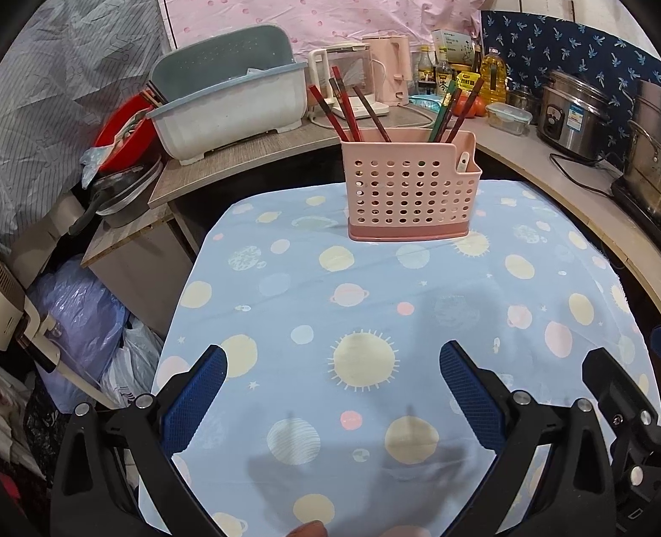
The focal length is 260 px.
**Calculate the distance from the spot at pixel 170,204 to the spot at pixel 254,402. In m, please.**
approx 0.509 m

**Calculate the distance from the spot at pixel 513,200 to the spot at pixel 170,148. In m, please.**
approx 0.762 m

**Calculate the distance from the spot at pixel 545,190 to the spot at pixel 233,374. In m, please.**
approx 0.635 m

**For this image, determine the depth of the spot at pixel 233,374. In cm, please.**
Around 24.8 cm.

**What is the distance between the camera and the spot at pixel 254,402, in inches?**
About 8.8 in.

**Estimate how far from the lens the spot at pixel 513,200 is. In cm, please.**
That's 40.7 cm.

